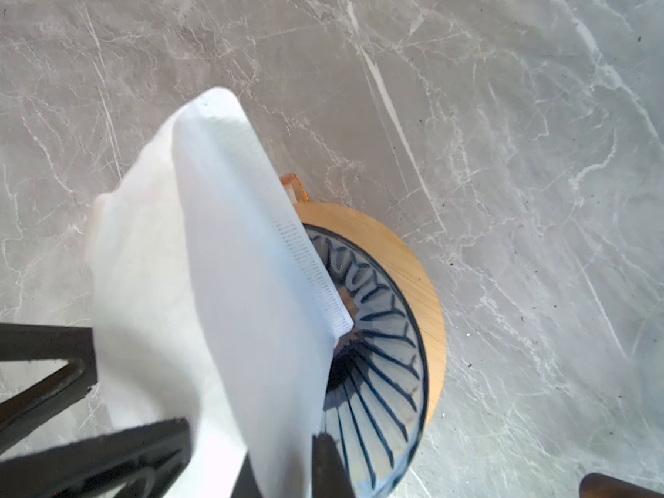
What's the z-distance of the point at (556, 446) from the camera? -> 26.5 centimetres
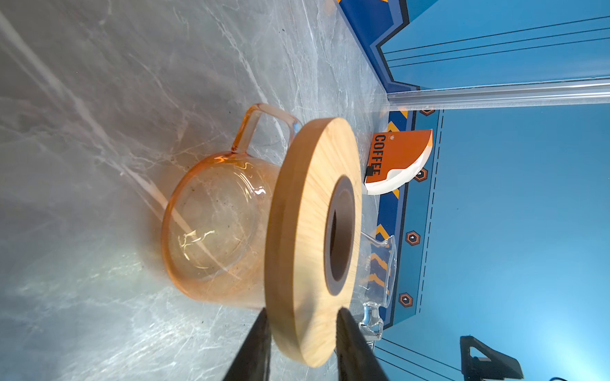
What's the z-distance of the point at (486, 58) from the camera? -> 50.1 centimetres
